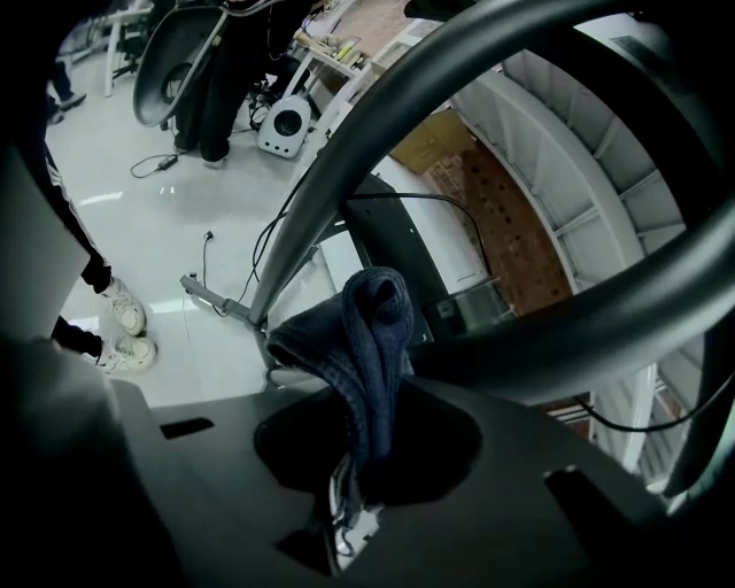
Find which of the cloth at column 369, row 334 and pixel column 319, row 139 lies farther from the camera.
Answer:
pixel column 319, row 139
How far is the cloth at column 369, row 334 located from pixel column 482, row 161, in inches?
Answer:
46 inches
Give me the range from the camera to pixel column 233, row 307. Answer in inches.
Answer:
18 inches
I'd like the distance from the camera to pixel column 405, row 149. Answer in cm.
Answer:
47 centimetres
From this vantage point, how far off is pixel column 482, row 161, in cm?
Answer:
75 centimetres
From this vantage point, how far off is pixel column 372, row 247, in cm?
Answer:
21 centimetres
